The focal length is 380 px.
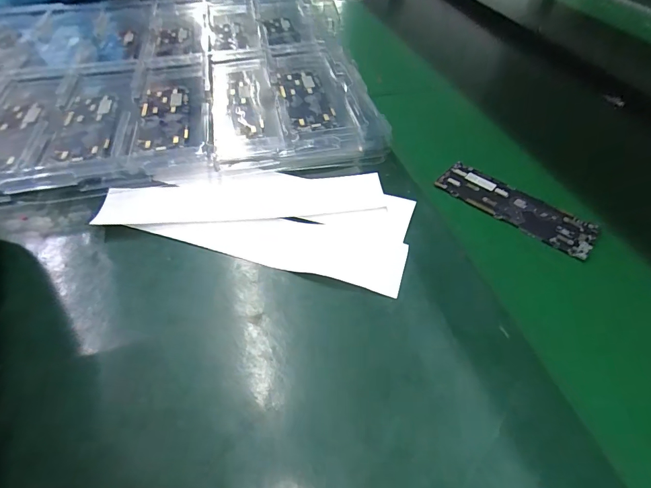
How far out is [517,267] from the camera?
265mm

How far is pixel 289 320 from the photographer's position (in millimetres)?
230

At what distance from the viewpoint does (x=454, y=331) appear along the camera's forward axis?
218mm

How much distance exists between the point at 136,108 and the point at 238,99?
0.326ft

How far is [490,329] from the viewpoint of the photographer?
0.22 m

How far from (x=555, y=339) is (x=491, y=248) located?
0.07 meters

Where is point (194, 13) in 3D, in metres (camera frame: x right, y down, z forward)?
(-0.184, -0.324, 0.530)

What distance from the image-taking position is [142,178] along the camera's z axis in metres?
0.30

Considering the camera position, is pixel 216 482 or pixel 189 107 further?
pixel 189 107

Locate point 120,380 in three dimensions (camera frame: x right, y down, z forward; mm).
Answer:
(-112, 75, 206)

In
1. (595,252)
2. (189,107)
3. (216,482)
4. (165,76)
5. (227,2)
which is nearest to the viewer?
(216,482)

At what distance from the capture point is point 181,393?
0.20 m

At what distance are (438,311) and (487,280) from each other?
4.8cm

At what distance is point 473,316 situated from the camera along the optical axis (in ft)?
0.74

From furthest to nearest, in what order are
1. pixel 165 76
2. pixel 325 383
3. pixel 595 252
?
pixel 165 76 > pixel 595 252 > pixel 325 383

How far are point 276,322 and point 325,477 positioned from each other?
87 millimetres

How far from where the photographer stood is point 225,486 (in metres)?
0.17

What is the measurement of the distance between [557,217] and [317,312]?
20.9 centimetres

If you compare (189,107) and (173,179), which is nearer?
(173,179)

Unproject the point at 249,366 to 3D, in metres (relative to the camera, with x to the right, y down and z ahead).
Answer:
(-0.043, 0.068, 0.211)

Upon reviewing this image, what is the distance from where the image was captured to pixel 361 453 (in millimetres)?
181

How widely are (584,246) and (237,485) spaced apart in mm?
276

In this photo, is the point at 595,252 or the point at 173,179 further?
the point at 173,179
